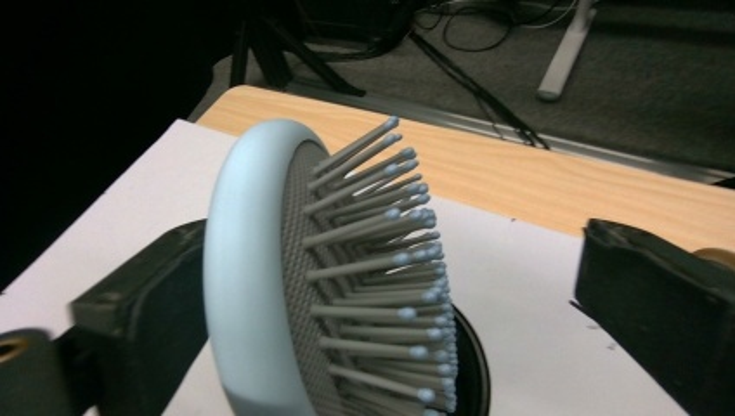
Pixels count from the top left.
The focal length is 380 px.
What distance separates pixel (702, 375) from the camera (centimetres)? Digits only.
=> 6.5
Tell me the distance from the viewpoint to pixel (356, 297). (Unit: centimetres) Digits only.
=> 7.2
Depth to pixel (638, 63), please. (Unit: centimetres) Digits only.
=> 126.7
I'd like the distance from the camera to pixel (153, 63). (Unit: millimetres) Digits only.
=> 1180
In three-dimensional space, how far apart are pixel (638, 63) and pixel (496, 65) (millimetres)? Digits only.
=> 460
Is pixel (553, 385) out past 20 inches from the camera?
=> no
